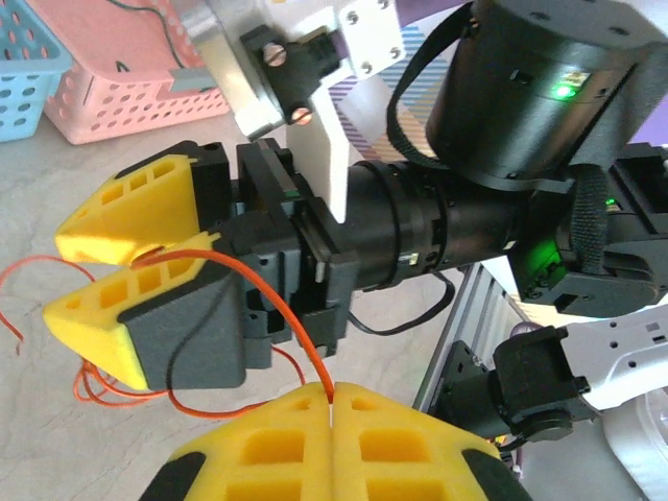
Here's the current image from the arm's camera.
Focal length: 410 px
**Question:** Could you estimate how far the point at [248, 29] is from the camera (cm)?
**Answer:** It's about 10.5 centimeters away.

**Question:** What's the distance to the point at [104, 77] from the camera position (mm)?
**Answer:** Depth: 274 millimeters.

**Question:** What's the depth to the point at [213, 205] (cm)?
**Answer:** Roughly 17.8 centimeters from the viewpoint.

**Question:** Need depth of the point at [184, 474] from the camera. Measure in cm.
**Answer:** Estimated at 5.8 centimeters.

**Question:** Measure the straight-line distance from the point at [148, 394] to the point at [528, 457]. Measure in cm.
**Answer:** Approximately 45.8 centimeters.

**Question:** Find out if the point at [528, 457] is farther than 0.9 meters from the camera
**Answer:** no

